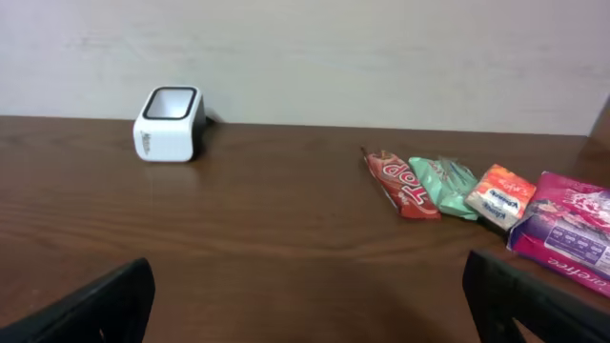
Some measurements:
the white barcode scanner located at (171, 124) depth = 45.6 centimetres
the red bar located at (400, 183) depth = 40.7 centimetres
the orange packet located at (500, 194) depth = 33.5 centimetres
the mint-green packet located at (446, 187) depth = 39.0 centimetres
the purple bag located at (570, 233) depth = 28.9 centimetres
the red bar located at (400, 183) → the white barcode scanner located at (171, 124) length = 33.8 centimetres
